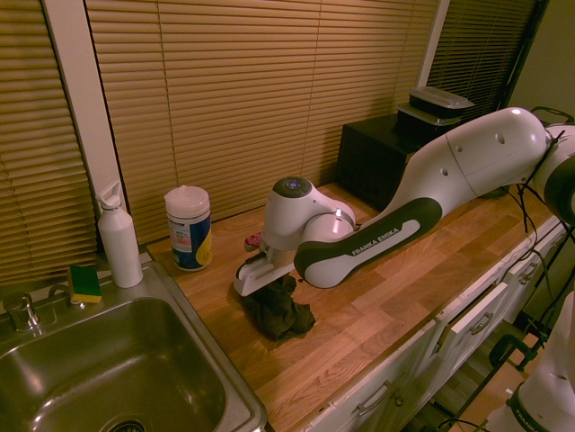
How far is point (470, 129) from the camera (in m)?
0.517
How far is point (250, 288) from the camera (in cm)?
75.0
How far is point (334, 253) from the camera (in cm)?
58.1
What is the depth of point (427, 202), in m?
0.525
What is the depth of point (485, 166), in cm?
50.2
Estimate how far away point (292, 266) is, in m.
0.816
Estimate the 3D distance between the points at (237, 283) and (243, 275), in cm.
3.6
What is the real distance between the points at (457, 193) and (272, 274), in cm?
40.7
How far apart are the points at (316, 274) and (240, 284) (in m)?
0.208
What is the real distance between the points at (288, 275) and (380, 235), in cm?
34.9
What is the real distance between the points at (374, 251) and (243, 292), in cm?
30.4
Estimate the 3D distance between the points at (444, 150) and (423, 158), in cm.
3.2
